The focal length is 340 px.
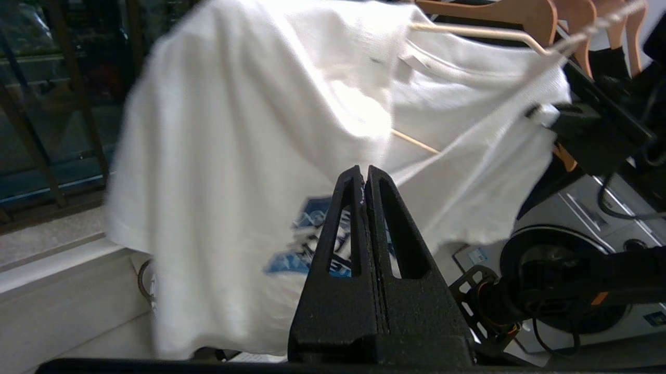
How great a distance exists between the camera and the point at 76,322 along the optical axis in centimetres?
117.7

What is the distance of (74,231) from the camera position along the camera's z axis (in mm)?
1096

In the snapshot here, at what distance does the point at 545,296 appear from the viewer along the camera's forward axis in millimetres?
559

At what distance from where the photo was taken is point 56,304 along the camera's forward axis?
3.907ft

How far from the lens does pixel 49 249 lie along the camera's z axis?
104.7 centimetres

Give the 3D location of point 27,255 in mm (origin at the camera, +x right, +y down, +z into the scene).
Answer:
(-933, 205, 1017)

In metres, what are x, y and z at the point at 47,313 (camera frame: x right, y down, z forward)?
(-1.005, 0.439, 1.170)

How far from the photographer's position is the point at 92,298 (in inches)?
48.61

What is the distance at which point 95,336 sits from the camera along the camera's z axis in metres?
1.169

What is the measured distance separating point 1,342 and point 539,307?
155.7 centimetres

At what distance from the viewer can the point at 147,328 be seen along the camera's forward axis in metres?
1.224

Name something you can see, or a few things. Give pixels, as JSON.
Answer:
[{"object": "garment", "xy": [235, 129]}]
